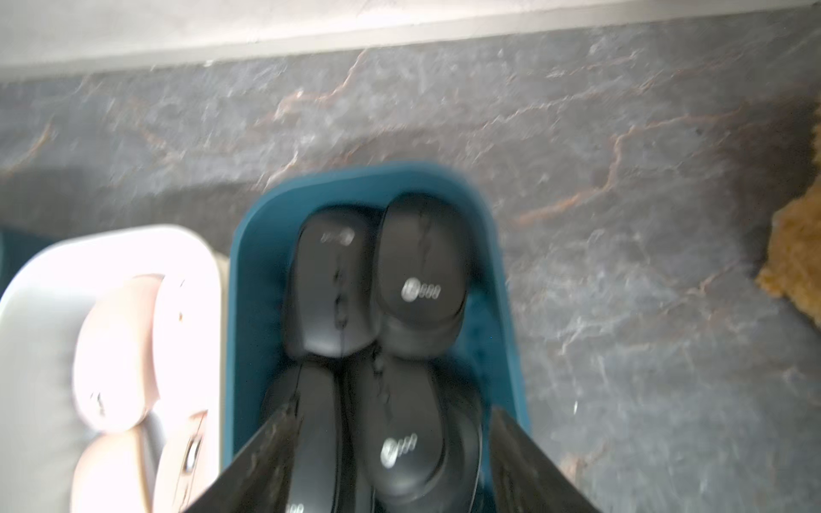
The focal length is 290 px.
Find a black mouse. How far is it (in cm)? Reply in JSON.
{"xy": [423, 243], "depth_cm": 17.4}
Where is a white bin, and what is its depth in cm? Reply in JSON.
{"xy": [55, 289], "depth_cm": 20.8}
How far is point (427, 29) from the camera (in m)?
0.282
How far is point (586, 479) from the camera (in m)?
0.195
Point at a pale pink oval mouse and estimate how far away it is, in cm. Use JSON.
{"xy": [115, 383], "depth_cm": 20.3}
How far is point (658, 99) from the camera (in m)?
0.240
